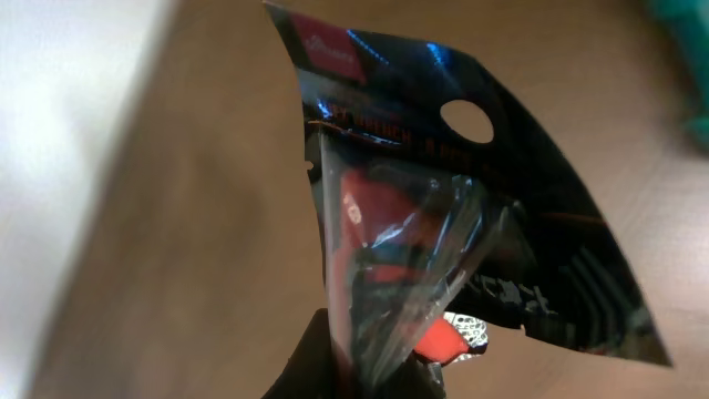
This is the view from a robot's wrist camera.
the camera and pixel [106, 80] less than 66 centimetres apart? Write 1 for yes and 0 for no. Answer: 1
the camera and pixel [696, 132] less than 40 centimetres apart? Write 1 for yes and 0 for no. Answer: 1
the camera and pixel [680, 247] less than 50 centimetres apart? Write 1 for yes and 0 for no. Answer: 1
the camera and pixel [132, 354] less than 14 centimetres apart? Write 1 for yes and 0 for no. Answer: 0
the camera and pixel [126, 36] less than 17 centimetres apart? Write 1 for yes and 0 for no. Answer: 0
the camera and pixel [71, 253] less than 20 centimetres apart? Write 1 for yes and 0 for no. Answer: 0
